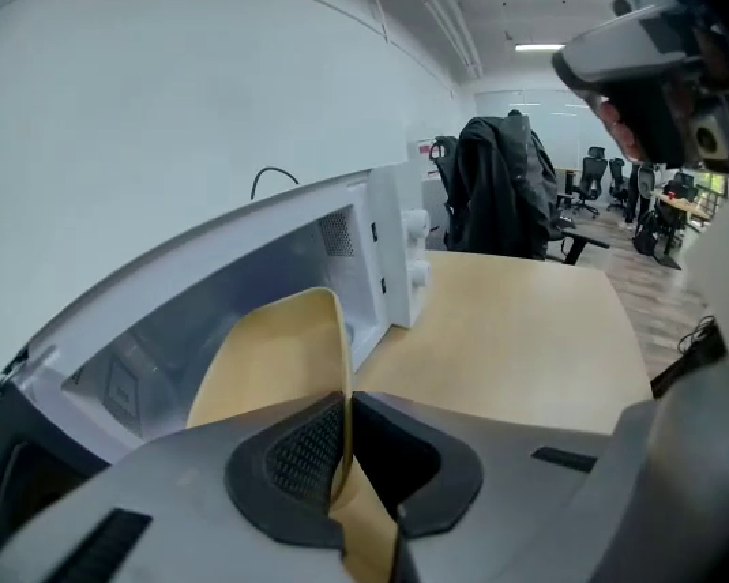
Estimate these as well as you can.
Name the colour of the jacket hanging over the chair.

Black or very dark grey

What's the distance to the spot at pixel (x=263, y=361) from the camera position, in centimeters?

16.4 cm

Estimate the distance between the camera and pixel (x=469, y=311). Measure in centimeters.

34.6 cm

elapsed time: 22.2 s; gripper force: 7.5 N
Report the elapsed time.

The elapsed time is 22.2 s.

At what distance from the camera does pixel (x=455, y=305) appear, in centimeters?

36.4 cm

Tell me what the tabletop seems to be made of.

The tabletop seems to be made of light wood or a wood-look laminate.

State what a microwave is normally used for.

Heating or cooking food

